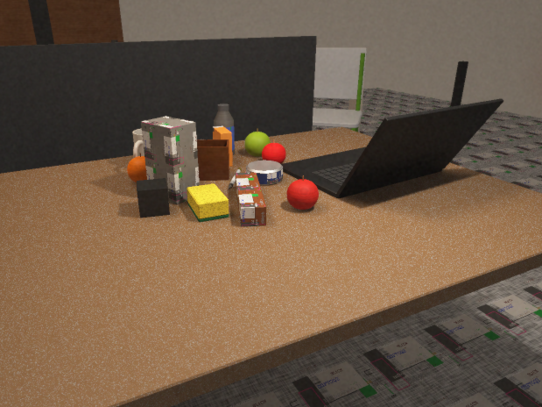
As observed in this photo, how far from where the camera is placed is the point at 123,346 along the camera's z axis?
0.480 meters

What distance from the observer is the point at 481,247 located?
0.706 m

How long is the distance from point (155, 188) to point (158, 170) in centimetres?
8.0

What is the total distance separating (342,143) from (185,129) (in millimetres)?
600

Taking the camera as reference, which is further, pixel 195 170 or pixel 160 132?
pixel 195 170

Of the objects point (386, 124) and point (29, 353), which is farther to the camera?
point (386, 124)

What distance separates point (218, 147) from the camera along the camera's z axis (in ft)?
3.119

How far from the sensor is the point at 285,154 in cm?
106.4

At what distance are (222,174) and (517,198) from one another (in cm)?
62.3

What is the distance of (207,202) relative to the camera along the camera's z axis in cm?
77.0

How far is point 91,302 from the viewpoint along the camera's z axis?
553 millimetres

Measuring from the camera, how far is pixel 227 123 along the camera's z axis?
111.5 cm

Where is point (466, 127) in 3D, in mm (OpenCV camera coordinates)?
(408, -159, 914)

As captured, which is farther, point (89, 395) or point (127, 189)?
point (127, 189)

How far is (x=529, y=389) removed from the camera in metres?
1.317

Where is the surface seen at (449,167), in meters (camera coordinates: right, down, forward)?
(0.439, -0.088, 1.075)

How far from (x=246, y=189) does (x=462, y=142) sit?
0.509m
